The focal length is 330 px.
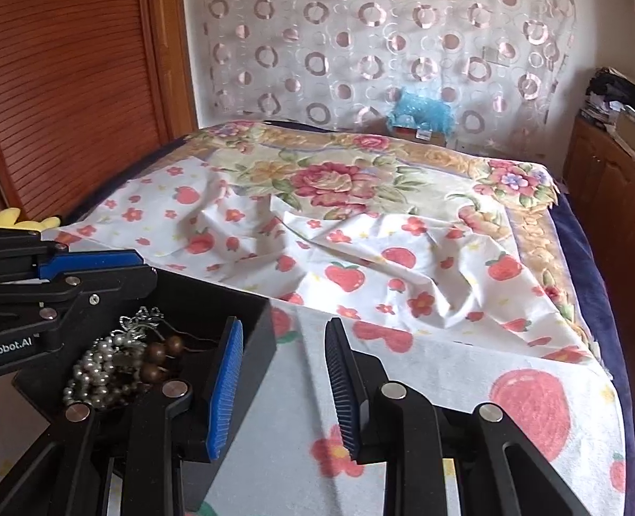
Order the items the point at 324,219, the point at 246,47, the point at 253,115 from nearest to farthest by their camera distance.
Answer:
1. the point at 324,219
2. the point at 246,47
3. the point at 253,115

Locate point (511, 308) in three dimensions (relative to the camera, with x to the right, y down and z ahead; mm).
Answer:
(344, 90, 498)

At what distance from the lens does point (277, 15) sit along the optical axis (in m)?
1.53

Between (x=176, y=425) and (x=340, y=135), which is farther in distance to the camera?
(x=340, y=135)

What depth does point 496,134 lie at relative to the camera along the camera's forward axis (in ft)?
5.28

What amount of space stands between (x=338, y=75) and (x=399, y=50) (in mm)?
395

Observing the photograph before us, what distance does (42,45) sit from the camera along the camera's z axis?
1.685 feet

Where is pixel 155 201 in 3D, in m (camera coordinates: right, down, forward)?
(-0.442, -0.155, 0.807)

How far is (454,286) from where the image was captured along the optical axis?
61.1 centimetres

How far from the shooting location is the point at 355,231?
30.39 inches

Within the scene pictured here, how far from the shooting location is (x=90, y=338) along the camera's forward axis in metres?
0.19

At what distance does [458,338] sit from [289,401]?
0.37m

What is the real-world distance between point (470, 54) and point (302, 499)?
78.00 inches

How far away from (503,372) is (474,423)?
0.18m

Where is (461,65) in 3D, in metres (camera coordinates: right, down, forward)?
(0.840, -1.057, 1.473)

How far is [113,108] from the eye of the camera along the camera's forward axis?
2.866ft

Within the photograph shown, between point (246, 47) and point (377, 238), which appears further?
point (246, 47)

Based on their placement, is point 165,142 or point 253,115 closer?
point 165,142

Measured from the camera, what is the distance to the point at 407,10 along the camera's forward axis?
136.1 cm

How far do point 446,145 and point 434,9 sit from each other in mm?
790

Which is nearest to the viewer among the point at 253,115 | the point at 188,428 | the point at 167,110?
the point at 188,428

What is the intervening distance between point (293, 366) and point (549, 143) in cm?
207.8

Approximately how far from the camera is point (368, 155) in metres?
1.13
